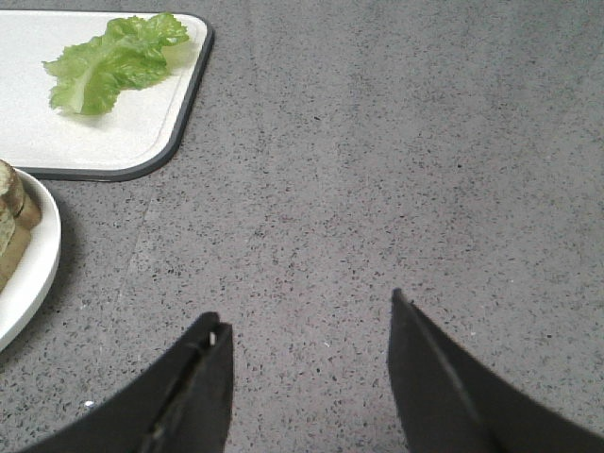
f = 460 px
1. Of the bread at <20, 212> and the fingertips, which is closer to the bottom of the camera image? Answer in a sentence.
The fingertips are closer to the bottom edge than the bread at <20, 212>.
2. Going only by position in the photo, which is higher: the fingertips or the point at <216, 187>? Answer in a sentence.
In the photo, the point at <216, 187> appears higher than the fingertips.
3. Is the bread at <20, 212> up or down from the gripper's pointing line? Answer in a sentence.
In the tool frame, pointing straight at the bread at <20, 212> requires the gripper to move down.
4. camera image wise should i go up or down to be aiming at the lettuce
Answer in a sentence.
Go up.
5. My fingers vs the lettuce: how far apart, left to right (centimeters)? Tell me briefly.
Maybe 16.3 centimetres to the left.
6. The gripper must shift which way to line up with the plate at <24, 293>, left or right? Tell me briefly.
Confirmed: left.
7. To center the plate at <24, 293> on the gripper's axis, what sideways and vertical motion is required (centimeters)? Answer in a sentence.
Shift 17.2 centimetres to the left and 7.4 centimetres down.
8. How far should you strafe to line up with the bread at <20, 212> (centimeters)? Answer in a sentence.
It comes to 19.0 centimetres to the left.
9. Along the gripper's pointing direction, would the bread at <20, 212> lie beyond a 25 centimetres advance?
nope
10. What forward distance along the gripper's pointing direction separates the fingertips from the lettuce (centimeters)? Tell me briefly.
34.6 centimetres ahead.
